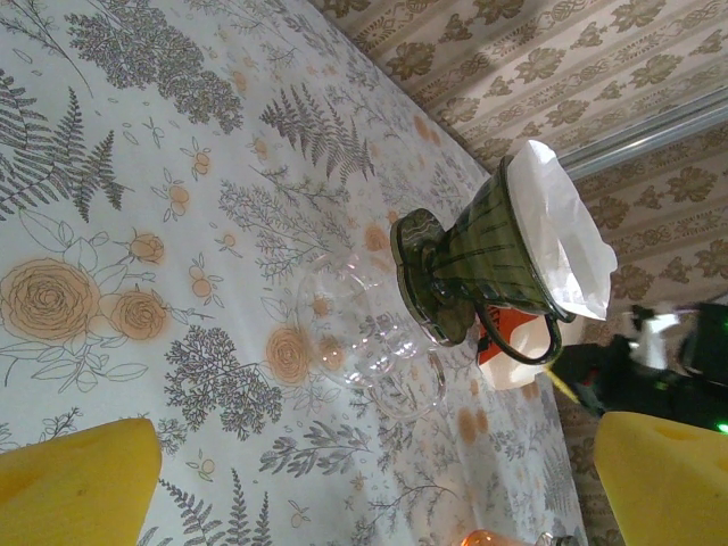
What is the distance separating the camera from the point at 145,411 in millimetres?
223

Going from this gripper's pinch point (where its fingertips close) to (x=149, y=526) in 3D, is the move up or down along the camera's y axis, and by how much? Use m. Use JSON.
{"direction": "down", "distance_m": 0.086}

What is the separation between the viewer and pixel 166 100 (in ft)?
0.955

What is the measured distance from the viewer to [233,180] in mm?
317

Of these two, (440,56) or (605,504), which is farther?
(605,504)

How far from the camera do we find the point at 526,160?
9.16 inches

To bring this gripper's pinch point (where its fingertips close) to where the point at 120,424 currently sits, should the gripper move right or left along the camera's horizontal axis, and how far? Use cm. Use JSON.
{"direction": "left", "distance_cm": 5.0}

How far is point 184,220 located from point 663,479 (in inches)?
10.57

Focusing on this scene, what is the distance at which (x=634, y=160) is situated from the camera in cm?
82.5

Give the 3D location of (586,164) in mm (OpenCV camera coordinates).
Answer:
(425, -213, 856)

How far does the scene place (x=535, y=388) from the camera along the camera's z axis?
0.691 m

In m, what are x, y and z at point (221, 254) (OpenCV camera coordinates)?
(-0.096, -0.013, 0.290)

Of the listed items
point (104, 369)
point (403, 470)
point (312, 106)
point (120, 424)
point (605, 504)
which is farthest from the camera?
point (605, 504)

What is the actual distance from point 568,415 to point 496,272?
66.9cm

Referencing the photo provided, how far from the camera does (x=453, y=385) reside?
48.6cm

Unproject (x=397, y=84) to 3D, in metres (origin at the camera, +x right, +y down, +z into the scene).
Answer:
(0.044, -0.283, 0.661)

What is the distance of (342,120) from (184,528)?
0.386m

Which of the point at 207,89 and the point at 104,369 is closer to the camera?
the point at 104,369

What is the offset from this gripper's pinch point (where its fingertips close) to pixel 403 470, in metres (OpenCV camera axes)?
(0.028, 0.132, 0.279)

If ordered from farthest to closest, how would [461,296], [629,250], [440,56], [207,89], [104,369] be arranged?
1. [629,250]
2. [440,56]
3. [207,89]
4. [461,296]
5. [104,369]

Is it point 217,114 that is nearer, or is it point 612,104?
point 217,114

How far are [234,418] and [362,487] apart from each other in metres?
0.124

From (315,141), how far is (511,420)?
43.1 centimetres

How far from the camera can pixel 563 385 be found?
18.63 inches

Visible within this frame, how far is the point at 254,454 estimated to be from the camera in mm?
265

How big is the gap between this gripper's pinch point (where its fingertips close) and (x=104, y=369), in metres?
0.177

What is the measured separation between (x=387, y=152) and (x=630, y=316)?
32.5 centimetres
